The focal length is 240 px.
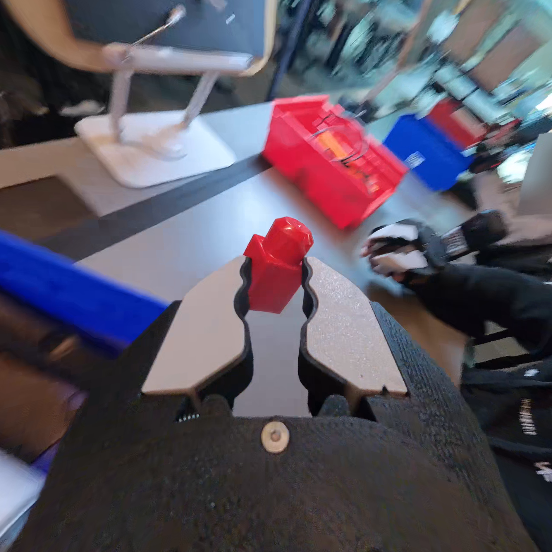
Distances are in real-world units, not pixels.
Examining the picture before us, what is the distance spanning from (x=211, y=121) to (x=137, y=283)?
17.01 inches

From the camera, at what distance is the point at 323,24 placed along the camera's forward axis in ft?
9.429

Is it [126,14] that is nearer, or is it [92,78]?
[126,14]

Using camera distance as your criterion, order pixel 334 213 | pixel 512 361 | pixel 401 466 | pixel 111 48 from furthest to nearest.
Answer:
pixel 512 361
pixel 334 213
pixel 111 48
pixel 401 466

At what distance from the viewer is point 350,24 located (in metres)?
3.060

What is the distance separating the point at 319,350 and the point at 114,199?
39.6cm

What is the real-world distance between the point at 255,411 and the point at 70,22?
437 mm

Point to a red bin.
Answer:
(333, 168)

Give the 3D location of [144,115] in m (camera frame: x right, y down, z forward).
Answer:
(-0.251, -0.309, 0.454)

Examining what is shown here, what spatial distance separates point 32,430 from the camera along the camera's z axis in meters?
0.203

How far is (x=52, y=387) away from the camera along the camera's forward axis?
0.222 metres

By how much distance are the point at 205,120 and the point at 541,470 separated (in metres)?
0.784

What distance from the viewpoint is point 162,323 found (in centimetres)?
8.3

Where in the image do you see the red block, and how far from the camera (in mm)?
(277,265), 133 mm

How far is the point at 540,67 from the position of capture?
13.005ft

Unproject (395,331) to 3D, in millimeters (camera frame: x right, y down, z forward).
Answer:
(41, 19, 81)

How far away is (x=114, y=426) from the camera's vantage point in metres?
0.055

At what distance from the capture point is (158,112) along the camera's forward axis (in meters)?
1.589

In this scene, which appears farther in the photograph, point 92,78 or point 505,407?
point 92,78
